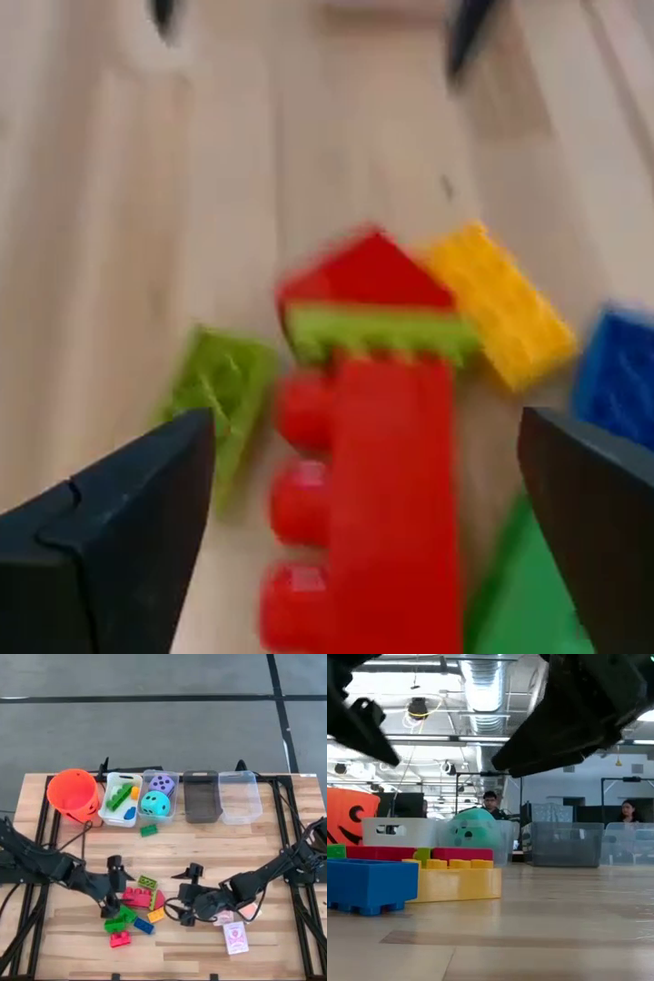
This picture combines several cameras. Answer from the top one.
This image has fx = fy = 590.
Is the closest approach of the TCP's axis to the yellow brick at pixel <503, 303> within 0.03 m? Answer yes or no.
Answer:
no
Whether the lime brick at pixel <220, 380> is to the gripper's right. Answer yes or no.
Answer:
no
What's the distance to the red brick at pixel <369, 477> from the camera position, in m? Just the number.
Answer:
0.182
Estimate how much forward motion is left before the fingertips draw level with the blue brick at pixel <630, 375>. Give it in m. Just the number.
Answer:
0.088
